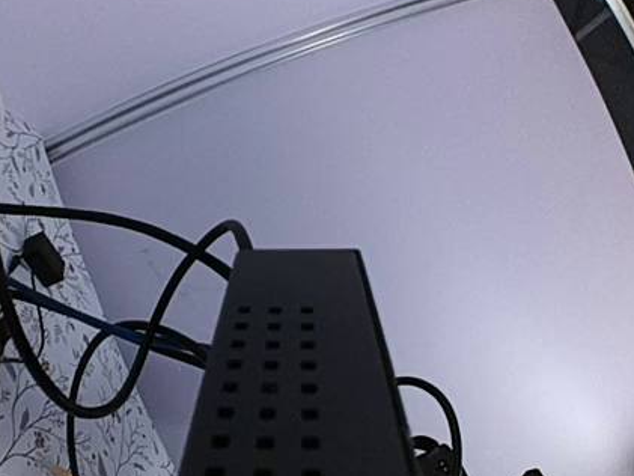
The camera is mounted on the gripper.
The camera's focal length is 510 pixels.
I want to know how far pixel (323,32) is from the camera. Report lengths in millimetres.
781 millimetres

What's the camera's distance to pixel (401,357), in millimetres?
773 millimetres

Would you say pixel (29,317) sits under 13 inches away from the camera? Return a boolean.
False

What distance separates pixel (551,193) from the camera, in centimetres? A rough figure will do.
83 centimetres

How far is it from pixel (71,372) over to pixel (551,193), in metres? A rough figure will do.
0.78 metres

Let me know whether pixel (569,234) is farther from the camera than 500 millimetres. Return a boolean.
True

